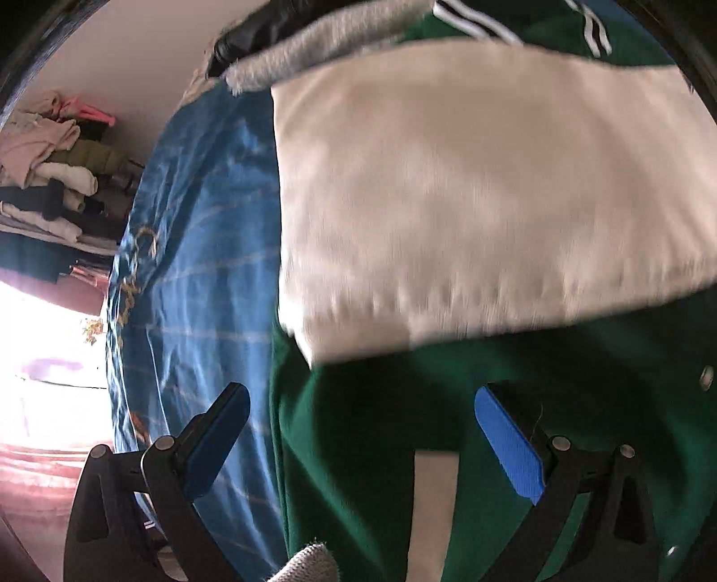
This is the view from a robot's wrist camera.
**Question:** Is the point at (297, 477) located more distant from the camera compared to the point at (152, 372)?
**Answer:** no

**Question:** Is the point at (261, 417) located more distant from the camera compared to the bedspread at (197, 278)?
**Answer:** no

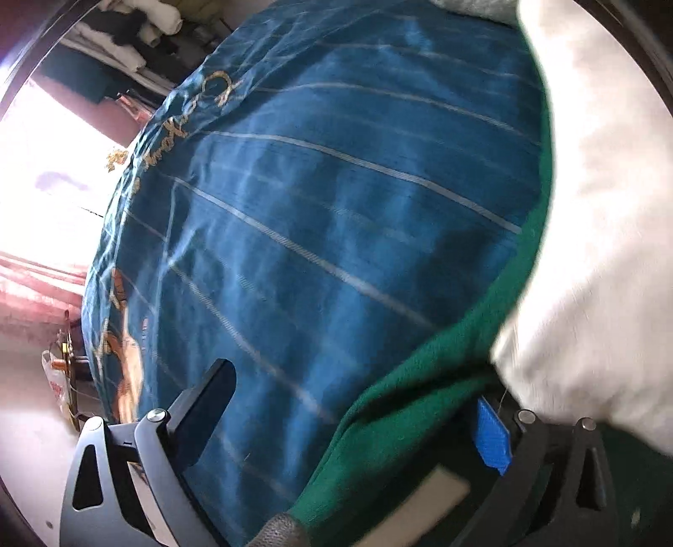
**Question:** Is the point at (321, 423) located more distant from the camera compared to the blue striped bedspread at (319, 219)?
**Answer:** no

**Question:** Is the point at (511, 335) located more distant from the camera compared to the point at (314, 184)?
**Answer:** no

